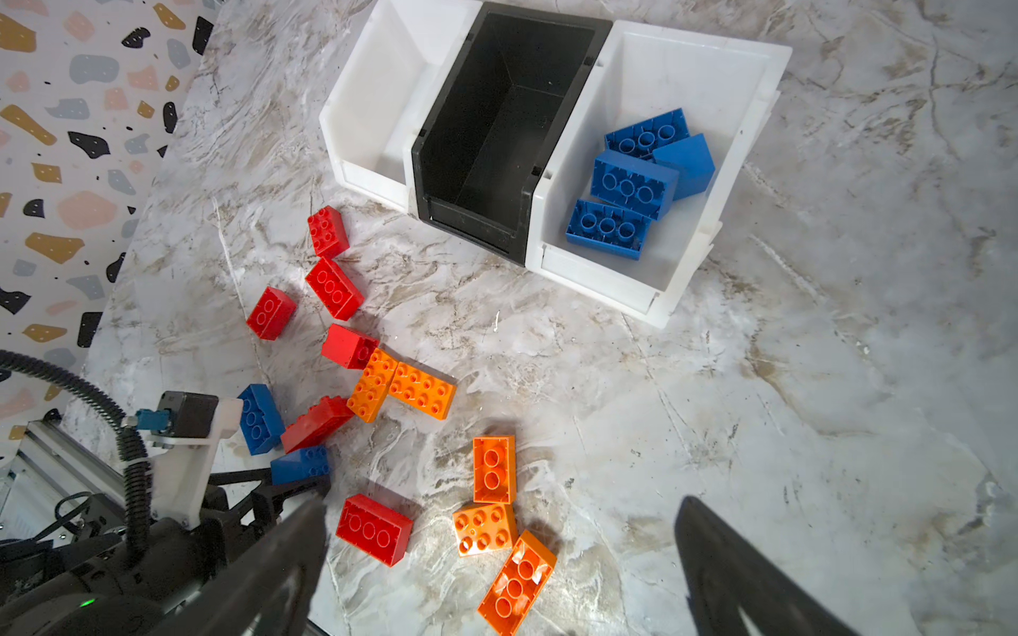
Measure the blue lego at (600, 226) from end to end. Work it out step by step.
Physical size ≈ 6.4 cm
Edge pixels: (571, 219), (645, 238)
Apparent size = √((645 - 571)² + (238 - 219)²) = 76 px
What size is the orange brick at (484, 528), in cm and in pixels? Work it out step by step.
Physical size ≈ 5.0 cm
Edge pixels: (456, 534), (515, 523)
Apparent size = √((515 - 456)² + (534 - 523)²) = 60 px
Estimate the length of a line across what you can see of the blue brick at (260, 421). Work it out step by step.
Physical size ≈ 7.1 cm
Edge pixels: (247, 387), (271, 449)
Apparent size = √((271 - 247)² + (449 - 387)²) = 66 px
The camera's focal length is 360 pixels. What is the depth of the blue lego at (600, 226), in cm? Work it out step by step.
Distance = focal length × physical size / apparent size = 360 × 6.4 / 76 = 30.3 cm
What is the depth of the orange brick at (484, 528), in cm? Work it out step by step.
Distance = focal length × physical size / apparent size = 360 × 5.0 / 60 = 30.0 cm
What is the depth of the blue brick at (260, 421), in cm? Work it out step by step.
Distance = focal length × physical size / apparent size = 360 × 7.1 / 66 = 38.7 cm
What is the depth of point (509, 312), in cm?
33.7
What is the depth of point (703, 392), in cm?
27.6
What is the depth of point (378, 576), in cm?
33.0
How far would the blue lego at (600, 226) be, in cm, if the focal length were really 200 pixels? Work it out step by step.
Distance = focal length × physical size / apparent size = 200 × 6.4 / 76 = 16.8 cm
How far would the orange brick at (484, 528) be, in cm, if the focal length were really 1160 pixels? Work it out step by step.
Distance = focal length × physical size / apparent size = 1160 × 5.0 / 60 = 96.7 cm
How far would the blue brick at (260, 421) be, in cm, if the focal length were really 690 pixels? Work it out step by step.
Distance = focal length × physical size / apparent size = 690 × 7.1 / 66 = 74.2 cm
